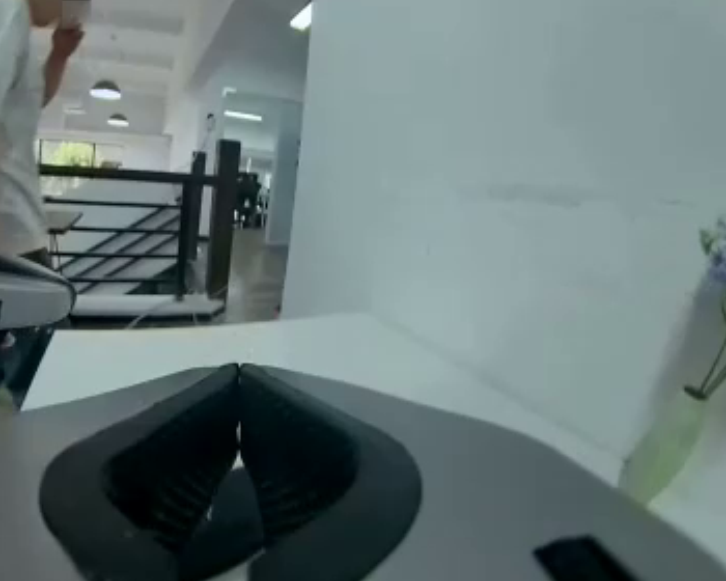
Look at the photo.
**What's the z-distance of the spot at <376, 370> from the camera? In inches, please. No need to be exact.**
Around 20 in.

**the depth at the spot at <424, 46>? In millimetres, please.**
Around 521 mm.

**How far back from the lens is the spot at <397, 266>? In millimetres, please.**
Around 655 mm.

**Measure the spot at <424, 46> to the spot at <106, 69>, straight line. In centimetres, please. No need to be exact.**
Around 539 cm.

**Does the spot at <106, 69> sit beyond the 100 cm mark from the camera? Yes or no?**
Yes.

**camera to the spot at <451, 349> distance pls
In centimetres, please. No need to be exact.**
Around 57 cm.

